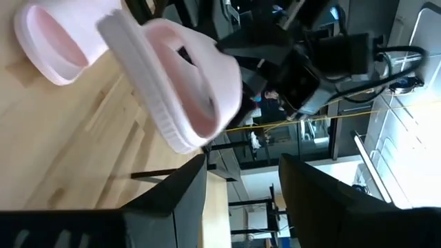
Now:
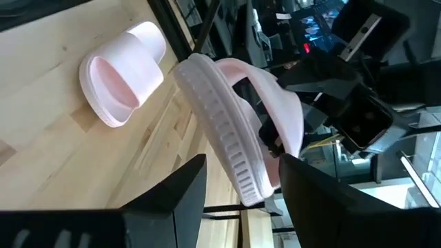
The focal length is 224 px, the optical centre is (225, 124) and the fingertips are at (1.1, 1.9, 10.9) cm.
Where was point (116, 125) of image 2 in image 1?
[62, 83]
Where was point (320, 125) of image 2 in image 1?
[261, 90]
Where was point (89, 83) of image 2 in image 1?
[27, 34]
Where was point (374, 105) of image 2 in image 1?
[307, 71]
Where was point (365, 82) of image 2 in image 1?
[305, 52]
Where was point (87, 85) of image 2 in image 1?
[23, 36]
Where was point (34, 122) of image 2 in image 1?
out of view
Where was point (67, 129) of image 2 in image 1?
[1, 81]
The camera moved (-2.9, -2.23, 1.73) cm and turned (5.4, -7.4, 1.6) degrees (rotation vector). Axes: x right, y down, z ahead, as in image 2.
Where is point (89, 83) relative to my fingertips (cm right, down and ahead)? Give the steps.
Match in image 1: (27, 34)
Lens distortion: small
With the camera's turn undone = (27, 34) rotated by (-5.4, 7.4, -1.6) degrees = (76, 69)
Disparity in y = 69 - 83 = -14 px
Pixels from centre = 69 - 124 = -55 px
Depth = (focal length * move down - pixels from centre * move ahead) / disparity = (224 * (-2.23) - (-55) * 1.73) / (-14) = (-499.52 - (-95.15)) / (-14) = -404.37 / (-14) = 28.9 cm
Right of the camera ~ -17.7 cm
Down from the camera ~ -5.5 cm
From the fingertips = (right, down, depth) - fingertips = (-17.7, -5.5, 28.9) - (1.1, 1.9, 10.9) = (-18.8, -7.4, 18.0) cm
Would closing now pinch that exact spot? no
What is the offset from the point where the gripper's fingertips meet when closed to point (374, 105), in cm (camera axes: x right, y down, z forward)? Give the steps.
Match in image 1: (307, 71)
Lens distortion: small
With the camera's turn undone = (307, 71) rotated by (-5.4, 7.4, -1.6) degrees = (338, 88)
Disparity in x = 338 - 374 = -36 px
Pixels from centre = 338 - 225 = 113 px
Depth = (focal length * move right - pixels from centre * move ahead) / disparity = (224 * (-2.9) - 113 * 1.73) / (-36) = (-649.6 - 195.49) / (-36) = -845.09 / (-36) = 23.5 cm
Right of the camera ~ 15.8 cm
Down from the camera ~ -2.0 cm
From the fingertips = (right, down, depth) - fingertips = (15.8, -2.0, 23.5) - (1.1, 1.9, 10.9) = (14.7, -3.9, 12.6) cm
Would closing now pinch that exact spot? no
